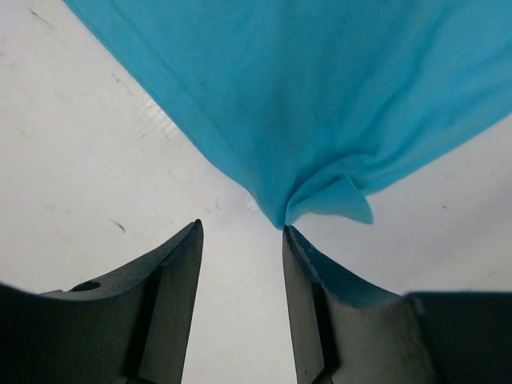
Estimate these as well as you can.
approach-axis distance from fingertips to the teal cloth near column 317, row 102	9 centimetres
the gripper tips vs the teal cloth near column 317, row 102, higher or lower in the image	lower
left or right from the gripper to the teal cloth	right
